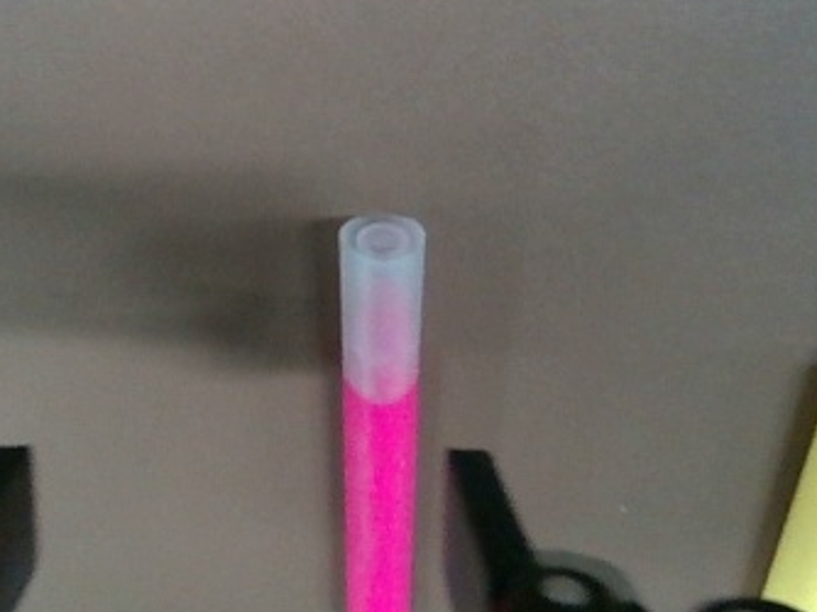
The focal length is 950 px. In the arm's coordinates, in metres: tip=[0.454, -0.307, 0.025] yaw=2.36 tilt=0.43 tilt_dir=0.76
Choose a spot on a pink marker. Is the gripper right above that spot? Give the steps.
Pink marker: at (377, 246)
Going straight down, the gripper lands at: (247, 378)
Gap right in the picture ≈ 0.026 m
Gap up in the picture ≈ 0.036 m
Picture right, in the arm's axes = (cos(yaw), sin(yaw)) = (cos(2.36), sin(2.36)) = (-0.710, 0.704)
Picture up, in the arm's axes = (-sin(yaw), cos(yaw)) = (-0.704, -0.710)
Move = gap right × picture right + gap up × picture up = 0.026 × (-0.710, 0.704) + 0.036 × (-0.704, -0.710) = (-0.044, -0.007) m
New position = tip + move = (0.454, -0.307) + (-0.044, -0.007) = (0.410, -0.314) m
Distance to move = √((-0.044)² + (-0.007)²) = 0.045 m
Lined up (within 0.02 m)? 0.045 ≥ 0.02, so no
